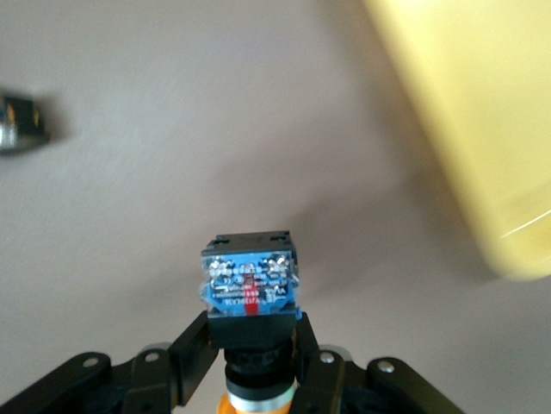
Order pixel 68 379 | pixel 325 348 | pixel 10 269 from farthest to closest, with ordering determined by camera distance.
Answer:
1. pixel 10 269
2. pixel 325 348
3. pixel 68 379

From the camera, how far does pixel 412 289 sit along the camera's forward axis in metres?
0.254

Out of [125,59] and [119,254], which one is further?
[119,254]

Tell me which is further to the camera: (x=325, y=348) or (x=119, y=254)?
(x=119, y=254)

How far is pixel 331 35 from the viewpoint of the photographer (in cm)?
21.4

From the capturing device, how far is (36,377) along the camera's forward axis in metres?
0.250

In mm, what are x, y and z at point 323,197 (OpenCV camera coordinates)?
(32, -8, 236)

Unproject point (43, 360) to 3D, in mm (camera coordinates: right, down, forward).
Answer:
(-176, 114, 248)

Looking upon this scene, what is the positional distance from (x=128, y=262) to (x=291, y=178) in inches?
5.12

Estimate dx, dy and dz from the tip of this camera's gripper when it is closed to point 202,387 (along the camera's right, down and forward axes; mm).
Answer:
(-48, 80, 95)

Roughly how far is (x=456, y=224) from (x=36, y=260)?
0.304 metres

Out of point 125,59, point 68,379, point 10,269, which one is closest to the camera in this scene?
point 68,379

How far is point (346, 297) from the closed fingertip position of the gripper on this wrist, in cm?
10.9

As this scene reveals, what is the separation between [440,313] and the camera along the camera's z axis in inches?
10.23

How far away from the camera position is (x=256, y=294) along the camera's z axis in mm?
121

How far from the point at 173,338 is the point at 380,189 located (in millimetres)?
189

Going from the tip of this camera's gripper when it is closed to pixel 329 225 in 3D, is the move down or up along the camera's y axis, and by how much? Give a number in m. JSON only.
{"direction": "up", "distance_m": 0.047}

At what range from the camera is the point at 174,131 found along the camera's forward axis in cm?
22.2

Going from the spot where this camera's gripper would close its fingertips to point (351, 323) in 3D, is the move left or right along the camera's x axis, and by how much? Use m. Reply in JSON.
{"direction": "right", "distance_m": 0.068}

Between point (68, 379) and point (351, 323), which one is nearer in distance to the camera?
point (68, 379)

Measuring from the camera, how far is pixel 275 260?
0.121 metres

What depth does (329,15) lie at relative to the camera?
21.1cm

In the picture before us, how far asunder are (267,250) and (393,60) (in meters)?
0.169

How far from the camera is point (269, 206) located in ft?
0.773

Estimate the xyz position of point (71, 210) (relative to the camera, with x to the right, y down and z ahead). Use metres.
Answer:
(-0.142, 0.001, 0.228)

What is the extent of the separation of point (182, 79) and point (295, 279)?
15.9cm

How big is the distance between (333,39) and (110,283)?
0.228 m
